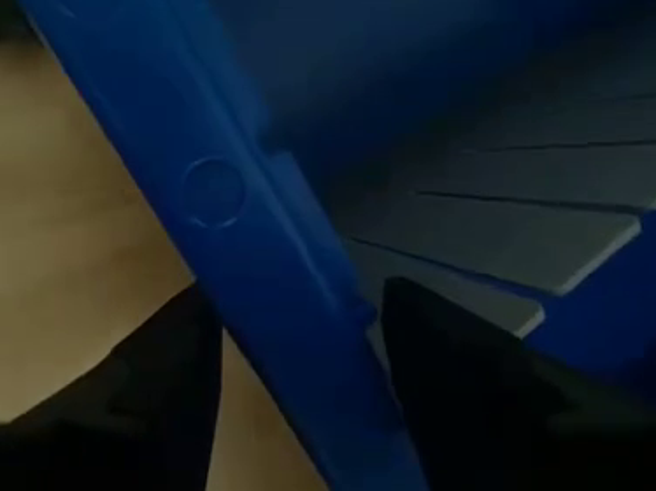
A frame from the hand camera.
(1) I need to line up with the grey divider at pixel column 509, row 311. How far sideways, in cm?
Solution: Right 4.0 cm
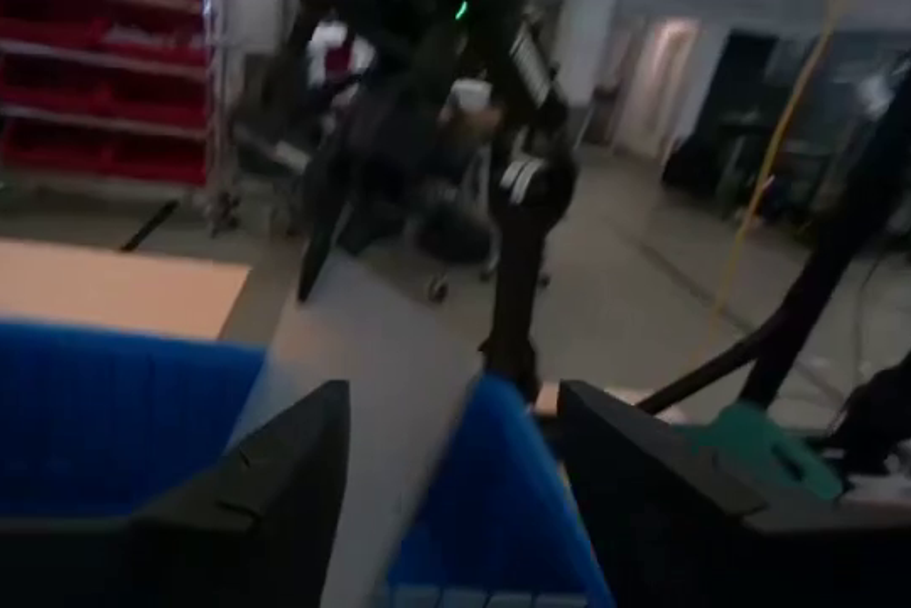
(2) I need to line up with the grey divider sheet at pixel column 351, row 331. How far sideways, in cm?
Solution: Left 4.3 cm
